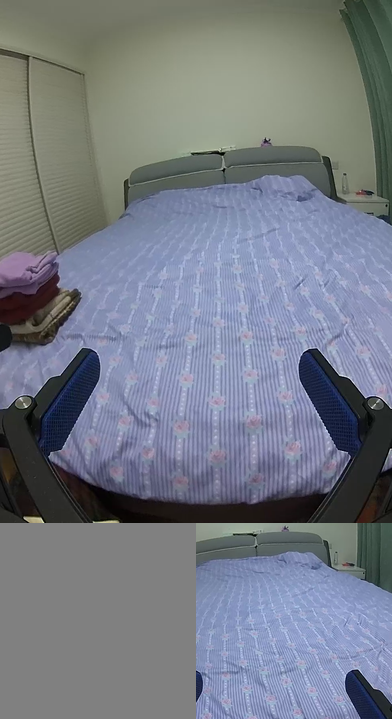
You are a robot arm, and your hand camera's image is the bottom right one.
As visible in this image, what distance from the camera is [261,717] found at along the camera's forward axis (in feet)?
0.945

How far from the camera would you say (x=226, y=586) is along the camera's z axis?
102.1 centimetres

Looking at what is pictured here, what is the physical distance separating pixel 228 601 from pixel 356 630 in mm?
575

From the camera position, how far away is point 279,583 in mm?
1028

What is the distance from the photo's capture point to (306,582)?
41.29 inches

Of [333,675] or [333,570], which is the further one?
[333,570]

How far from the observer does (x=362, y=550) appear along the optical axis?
2159 mm

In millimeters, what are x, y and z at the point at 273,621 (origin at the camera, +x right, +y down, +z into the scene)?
(-72, 0, 619)

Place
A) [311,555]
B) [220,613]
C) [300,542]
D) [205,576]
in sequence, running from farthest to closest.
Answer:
[300,542] → [311,555] → [205,576] → [220,613]

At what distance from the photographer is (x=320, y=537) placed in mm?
2014

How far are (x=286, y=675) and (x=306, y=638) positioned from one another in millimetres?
163

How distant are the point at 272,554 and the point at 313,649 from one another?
5.431ft

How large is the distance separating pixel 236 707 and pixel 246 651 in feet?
0.592

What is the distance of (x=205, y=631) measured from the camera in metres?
0.530

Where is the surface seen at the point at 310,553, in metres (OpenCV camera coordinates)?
(0.179, -0.672, 1.644)

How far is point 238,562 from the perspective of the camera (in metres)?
1.522

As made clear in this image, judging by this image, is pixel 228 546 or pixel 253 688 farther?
pixel 228 546

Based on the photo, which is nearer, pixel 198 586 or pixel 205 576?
pixel 198 586

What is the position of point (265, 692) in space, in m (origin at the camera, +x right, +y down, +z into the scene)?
(-0.058, 0.153, 0.343)

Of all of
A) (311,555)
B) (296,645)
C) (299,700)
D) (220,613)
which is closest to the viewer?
(299,700)

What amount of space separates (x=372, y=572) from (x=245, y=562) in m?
1.563

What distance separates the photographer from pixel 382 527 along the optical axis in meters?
1.627

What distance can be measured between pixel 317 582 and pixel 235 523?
4.977 feet
